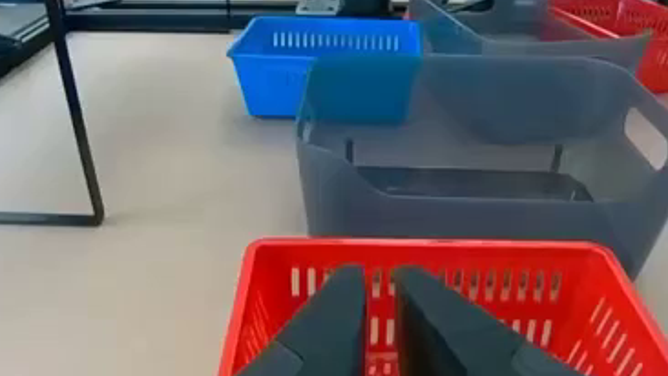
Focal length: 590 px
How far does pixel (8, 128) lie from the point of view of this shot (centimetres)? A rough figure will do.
50 centimetres

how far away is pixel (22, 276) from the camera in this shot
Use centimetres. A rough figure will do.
33 centimetres

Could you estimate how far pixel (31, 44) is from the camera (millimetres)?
659 millimetres

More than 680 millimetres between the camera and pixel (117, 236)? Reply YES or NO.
NO

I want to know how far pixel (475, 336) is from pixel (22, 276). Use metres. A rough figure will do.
0.33 metres

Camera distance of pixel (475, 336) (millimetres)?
75 millimetres

